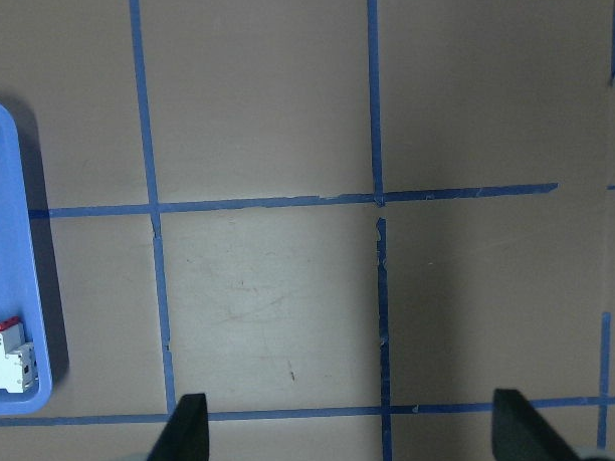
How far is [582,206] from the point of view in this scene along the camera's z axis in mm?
488

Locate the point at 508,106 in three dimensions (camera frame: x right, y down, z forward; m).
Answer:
(0.207, -0.127, 0.478)

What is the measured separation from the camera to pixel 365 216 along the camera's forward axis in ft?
1.623

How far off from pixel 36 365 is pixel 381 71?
48.3cm

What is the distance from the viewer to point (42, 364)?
0.493 m

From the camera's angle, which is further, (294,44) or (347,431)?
(347,431)

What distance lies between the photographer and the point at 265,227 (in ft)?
1.636

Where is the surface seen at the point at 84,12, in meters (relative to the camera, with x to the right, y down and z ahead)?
(-0.226, -0.222, 0.475)

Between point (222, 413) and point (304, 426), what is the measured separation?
9.4 centimetres

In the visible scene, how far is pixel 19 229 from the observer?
0.491m

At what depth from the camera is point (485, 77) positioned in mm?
475

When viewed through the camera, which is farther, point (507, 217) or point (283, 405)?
point (283, 405)

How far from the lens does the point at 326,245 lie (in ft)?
1.639

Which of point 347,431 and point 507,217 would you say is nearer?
point 507,217

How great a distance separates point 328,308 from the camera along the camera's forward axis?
508 millimetres

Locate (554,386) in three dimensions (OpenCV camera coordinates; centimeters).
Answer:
(27.4, 17.3, 51.3)

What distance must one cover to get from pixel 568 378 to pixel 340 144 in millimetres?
360

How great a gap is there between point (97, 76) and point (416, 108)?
33.0 cm

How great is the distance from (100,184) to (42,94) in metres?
0.108

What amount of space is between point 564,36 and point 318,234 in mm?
320

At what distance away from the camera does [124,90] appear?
0.484 meters
